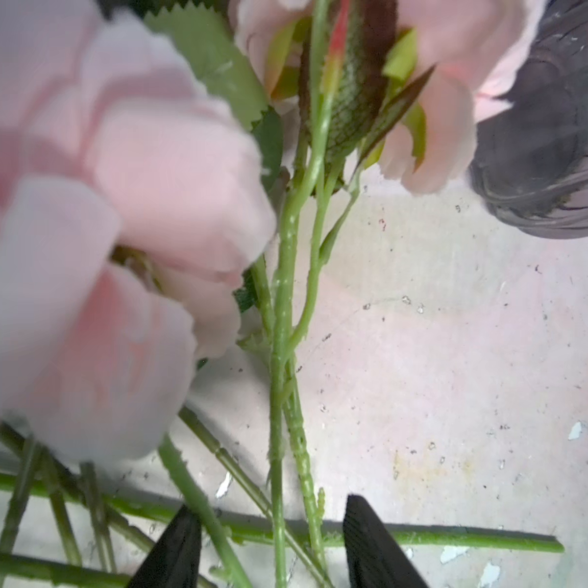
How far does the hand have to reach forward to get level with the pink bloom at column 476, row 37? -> around 2.0 centimetres
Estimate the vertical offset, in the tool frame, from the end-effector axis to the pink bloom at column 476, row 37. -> 10.5 centimetres up
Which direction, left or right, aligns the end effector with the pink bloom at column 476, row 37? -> right
